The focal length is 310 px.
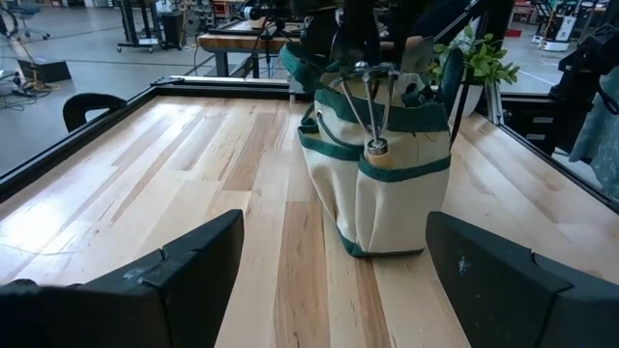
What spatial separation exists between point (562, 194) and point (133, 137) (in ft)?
2.248

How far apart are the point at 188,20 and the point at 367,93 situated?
451.9 centimetres

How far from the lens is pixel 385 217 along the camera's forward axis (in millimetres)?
271

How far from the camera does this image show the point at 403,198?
10.29 inches

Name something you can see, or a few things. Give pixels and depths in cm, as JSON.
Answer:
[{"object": "fork", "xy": [372, 111], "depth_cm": 23.0}]

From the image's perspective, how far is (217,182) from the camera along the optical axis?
43.4 centimetres

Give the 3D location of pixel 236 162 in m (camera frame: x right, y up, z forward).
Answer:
(-0.116, 0.020, 0.483)

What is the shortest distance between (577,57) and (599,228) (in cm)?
56.7

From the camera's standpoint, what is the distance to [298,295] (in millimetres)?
278

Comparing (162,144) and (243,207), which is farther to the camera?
(162,144)

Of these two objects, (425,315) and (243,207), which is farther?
(243,207)

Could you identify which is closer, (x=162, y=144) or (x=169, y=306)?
(x=169, y=306)

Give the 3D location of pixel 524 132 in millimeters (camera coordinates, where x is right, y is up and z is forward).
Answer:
(545, 111, 793)

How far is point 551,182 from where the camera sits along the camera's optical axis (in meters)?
0.470

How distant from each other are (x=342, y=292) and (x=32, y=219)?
0.355 meters

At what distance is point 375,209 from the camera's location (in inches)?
10.65

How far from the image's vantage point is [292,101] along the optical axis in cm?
74.9

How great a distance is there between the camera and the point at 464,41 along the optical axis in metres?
0.641
